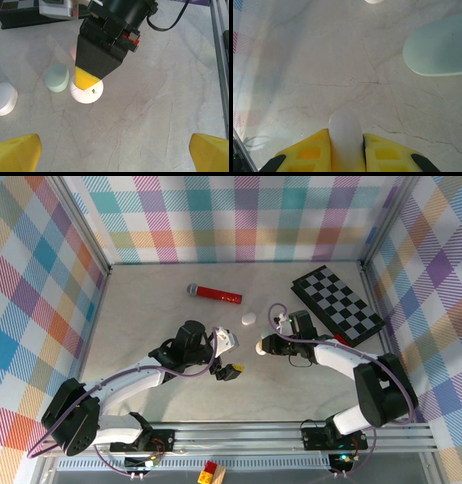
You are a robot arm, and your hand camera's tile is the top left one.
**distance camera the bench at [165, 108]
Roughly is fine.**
27 centimeters

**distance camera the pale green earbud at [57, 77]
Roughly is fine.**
28 centimeters

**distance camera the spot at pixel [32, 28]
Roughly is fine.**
40 centimeters

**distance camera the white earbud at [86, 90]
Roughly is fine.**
21 centimeters

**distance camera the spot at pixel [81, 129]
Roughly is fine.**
25 centimeters

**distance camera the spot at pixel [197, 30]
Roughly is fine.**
41 centimeters

